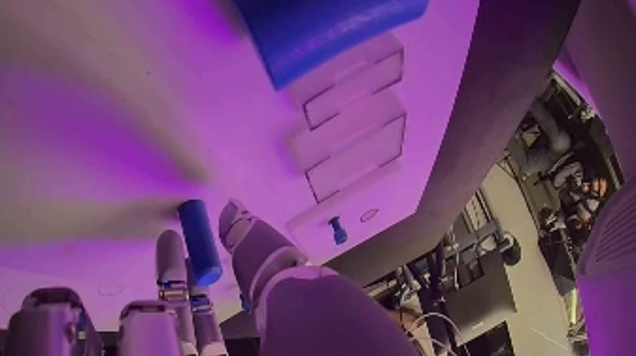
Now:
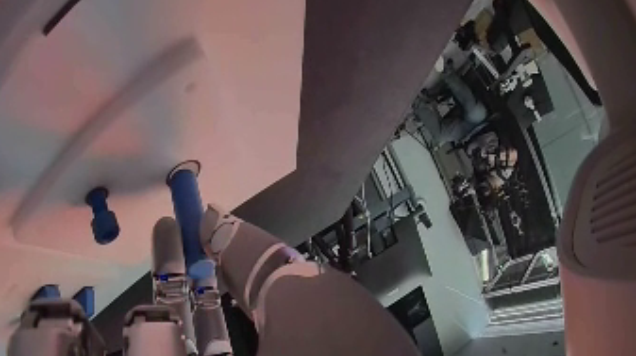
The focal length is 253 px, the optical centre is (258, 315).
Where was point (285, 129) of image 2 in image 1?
[414, 190]
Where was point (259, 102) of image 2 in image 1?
[406, 179]
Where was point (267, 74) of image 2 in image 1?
[413, 167]
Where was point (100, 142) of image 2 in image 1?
[345, 195]
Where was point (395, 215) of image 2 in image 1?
[482, 248]
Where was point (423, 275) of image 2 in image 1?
[508, 311]
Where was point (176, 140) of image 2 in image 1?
[369, 197]
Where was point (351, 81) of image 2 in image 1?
[452, 162]
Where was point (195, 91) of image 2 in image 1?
[385, 177]
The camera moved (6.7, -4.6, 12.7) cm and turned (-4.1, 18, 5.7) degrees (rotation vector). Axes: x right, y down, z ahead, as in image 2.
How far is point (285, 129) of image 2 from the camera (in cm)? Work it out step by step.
Same point in image 1: (414, 190)
Lens distortion: too large to triangulate
Estimated depth: about 16.2 cm
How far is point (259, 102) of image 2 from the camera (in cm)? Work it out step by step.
Same point in image 1: (406, 179)
Lens distortion: too large to triangulate
Estimated depth: about 12.5 cm
